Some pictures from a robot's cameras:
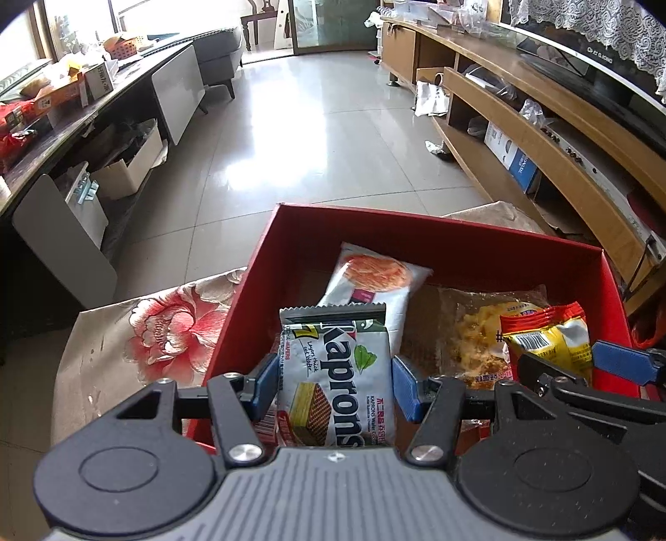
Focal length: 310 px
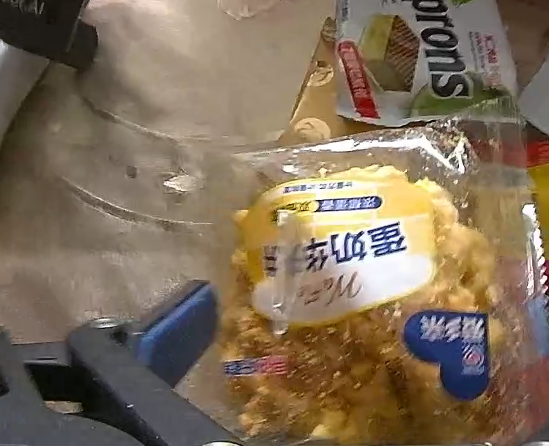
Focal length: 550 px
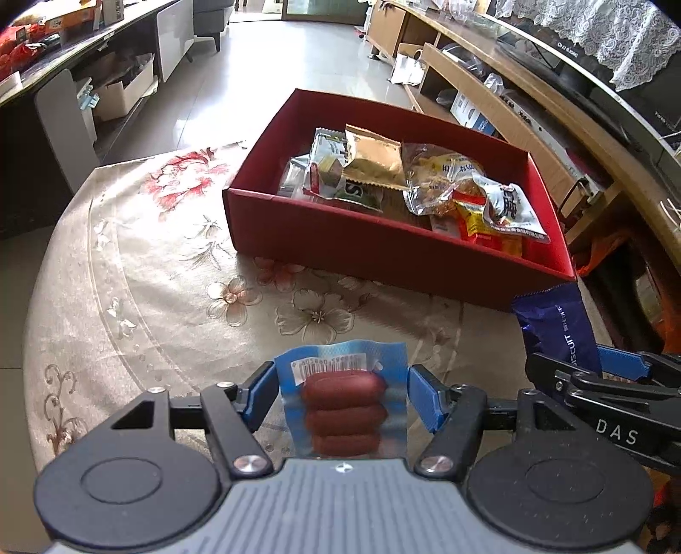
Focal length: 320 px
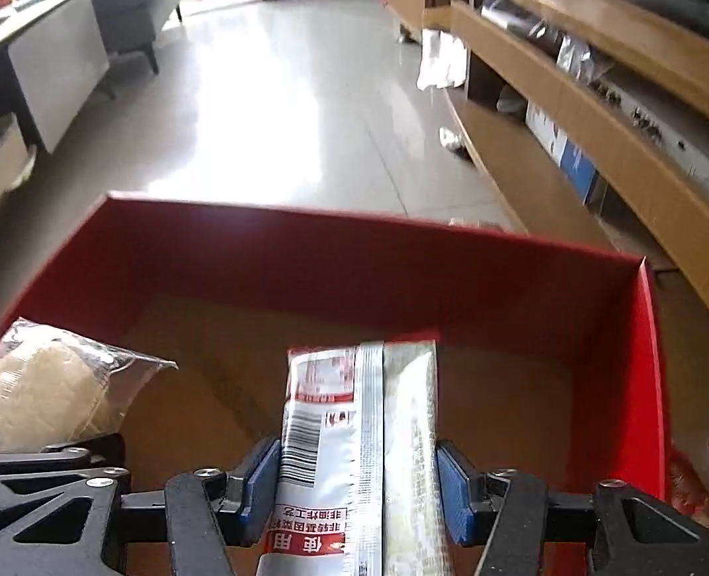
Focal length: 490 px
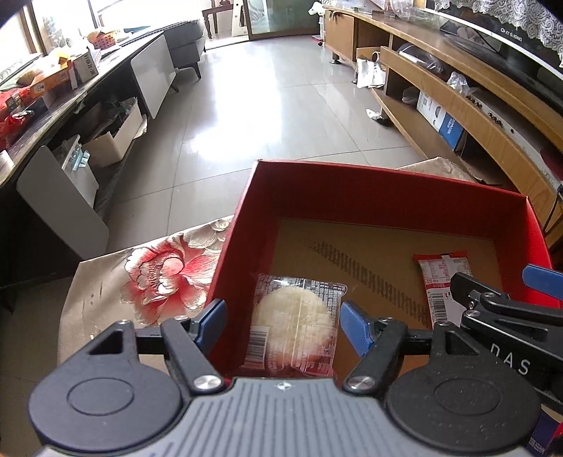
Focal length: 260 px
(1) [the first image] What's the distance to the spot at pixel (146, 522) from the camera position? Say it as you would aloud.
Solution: Thirty-five millimetres
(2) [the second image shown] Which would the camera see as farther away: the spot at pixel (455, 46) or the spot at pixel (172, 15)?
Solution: The spot at pixel (172, 15)
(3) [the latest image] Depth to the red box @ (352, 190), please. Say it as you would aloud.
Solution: Two hundred nineteen millimetres
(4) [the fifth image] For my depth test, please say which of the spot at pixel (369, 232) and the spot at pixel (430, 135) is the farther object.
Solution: The spot at pixel (430, 135)
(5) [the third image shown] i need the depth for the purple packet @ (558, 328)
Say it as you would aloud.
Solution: One hundred sixty-eight millimetres
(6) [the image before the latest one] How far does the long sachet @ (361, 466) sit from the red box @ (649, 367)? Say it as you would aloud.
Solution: One hundred seven millimetres
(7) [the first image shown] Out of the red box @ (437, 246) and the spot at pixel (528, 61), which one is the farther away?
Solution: The spot at pixel (528, 61)
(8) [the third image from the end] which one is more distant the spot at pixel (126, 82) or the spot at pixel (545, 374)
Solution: The spot at pixel (126, 82)
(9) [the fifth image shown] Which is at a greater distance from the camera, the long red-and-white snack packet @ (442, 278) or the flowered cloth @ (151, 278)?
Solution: The flowered cloth
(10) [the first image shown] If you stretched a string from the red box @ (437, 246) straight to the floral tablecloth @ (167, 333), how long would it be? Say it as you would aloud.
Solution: Two hundred thirty-four millimetres
